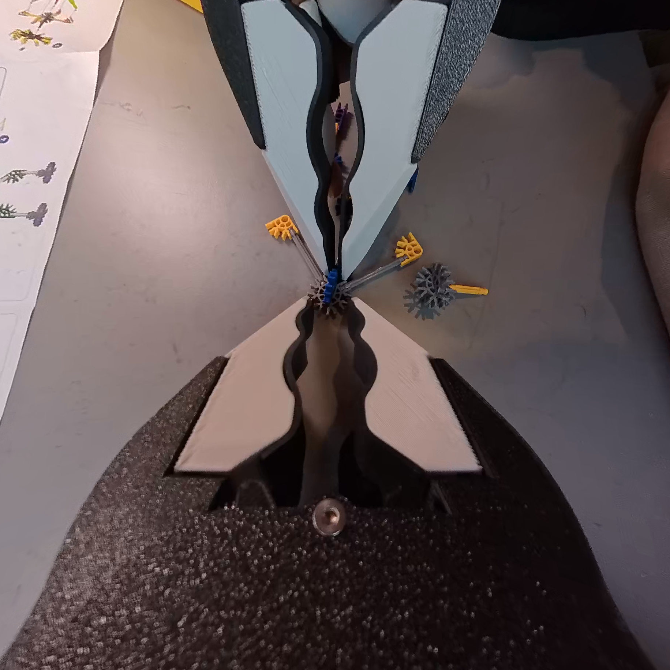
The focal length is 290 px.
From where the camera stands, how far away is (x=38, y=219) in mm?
173

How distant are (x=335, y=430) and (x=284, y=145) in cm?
12.4

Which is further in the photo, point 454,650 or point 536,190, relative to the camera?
point 536,190

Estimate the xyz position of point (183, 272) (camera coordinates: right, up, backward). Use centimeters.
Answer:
(-8.4, 3.5, -16.4)

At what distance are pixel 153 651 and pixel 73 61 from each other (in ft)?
1.083

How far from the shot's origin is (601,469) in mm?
135

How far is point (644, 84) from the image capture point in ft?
0.635

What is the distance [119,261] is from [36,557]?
0.142 metres

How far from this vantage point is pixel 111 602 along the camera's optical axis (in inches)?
1.69

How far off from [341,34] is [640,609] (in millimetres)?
254

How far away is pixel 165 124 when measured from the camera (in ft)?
0.627

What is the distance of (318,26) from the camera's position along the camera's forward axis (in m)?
0.096

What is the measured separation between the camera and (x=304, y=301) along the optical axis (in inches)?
5.02

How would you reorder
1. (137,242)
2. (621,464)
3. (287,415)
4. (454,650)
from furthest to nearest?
(137,242)
(621,464)
(287,415)
(454,650)

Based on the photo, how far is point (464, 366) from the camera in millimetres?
148

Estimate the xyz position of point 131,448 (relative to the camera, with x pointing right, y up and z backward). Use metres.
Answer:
(-0.047, -0.026, -0.068)

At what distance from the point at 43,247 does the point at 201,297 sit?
0.099 metres

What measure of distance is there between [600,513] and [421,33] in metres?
0.195

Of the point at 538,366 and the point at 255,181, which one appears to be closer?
the point at 538,366

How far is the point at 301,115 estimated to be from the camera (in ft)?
0.347

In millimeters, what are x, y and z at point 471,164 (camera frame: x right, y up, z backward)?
(84, 106, -180)

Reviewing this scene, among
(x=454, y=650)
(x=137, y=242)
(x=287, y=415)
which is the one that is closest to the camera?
(x=454, y=650)
